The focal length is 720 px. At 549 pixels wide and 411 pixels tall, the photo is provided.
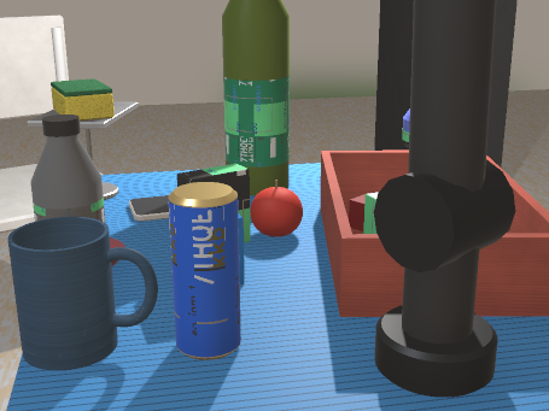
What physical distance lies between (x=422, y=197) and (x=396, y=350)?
0.12 m

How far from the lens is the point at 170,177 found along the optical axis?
1.06 meters

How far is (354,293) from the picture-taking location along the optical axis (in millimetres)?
635

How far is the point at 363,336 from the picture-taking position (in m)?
0.61

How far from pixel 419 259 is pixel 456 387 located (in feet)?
0.32

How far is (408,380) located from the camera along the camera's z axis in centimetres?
52.5

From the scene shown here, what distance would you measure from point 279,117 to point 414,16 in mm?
478

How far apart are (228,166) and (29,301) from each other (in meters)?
0.30

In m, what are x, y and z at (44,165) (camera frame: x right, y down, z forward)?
(-0.192, -0.033, 0.603)

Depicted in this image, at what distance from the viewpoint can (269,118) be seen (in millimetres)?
943

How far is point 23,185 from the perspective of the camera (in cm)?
178.9

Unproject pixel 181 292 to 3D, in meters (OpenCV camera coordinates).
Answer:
(-0.072, 0.067, 0.559)

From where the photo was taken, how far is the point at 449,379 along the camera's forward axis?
0.52 meters

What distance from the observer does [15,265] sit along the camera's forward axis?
1.792 ft

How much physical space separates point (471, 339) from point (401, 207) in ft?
0.38

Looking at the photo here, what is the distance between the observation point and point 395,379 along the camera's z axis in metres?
0.53

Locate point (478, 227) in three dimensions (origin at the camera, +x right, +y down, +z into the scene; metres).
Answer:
(0.139, 0.015, 0.492)

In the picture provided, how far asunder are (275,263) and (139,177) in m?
0.37
